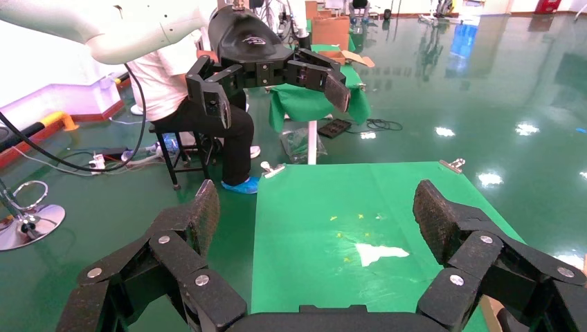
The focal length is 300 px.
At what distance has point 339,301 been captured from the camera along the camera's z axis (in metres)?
0.550

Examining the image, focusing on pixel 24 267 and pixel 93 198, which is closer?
pixel 24 267

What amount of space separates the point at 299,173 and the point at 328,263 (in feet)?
1.083

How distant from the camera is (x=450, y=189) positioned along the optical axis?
0.826 meters

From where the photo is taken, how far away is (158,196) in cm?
198.7

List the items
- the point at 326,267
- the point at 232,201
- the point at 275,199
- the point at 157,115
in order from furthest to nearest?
the point at 232,201
the point at 157,115
the point at 275,199
the point at 326,267

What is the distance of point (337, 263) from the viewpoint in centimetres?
62.2

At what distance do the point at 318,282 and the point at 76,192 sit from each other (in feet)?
6.879

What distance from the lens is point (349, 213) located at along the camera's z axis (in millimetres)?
750

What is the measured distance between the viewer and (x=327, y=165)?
0.933 metres

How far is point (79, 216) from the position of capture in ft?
6.002

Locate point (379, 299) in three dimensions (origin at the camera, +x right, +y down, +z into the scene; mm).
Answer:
(155, 240, 554)

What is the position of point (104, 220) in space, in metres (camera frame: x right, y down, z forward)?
(-1.153, 0.311, 1.806)

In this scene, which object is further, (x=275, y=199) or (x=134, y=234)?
(x=134, y=234)

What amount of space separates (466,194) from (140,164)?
2.213m

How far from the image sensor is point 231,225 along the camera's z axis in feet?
5.662

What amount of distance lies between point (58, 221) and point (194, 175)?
0.835 metres

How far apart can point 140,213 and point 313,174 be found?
1417 mm

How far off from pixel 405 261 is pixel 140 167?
217.3 cm

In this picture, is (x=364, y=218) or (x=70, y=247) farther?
(x=70, y=247)

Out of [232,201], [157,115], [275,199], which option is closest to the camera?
[275,199]

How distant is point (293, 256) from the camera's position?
64.2 centimetres

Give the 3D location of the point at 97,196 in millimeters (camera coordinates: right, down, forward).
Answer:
(-1320, 182, 1994)
